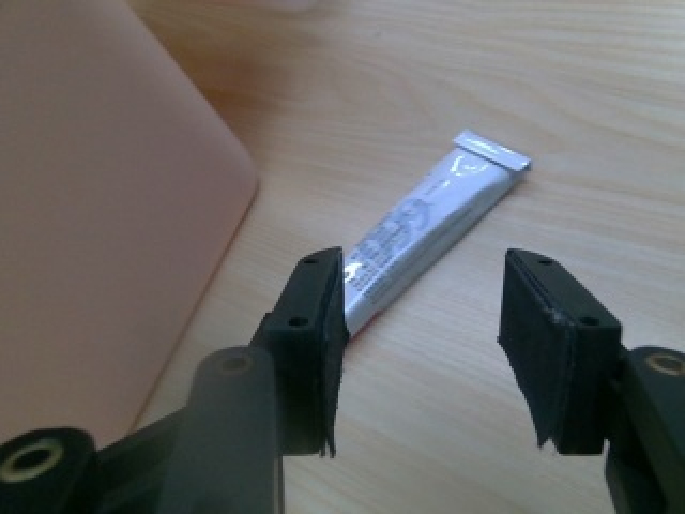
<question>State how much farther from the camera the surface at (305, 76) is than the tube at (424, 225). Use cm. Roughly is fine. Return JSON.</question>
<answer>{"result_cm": 7}</answer>
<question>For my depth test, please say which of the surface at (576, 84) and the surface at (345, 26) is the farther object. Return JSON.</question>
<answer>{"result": "surface at (345, 26)"}</answer>
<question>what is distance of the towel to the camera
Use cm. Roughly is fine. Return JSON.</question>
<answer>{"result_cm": null}</answer>
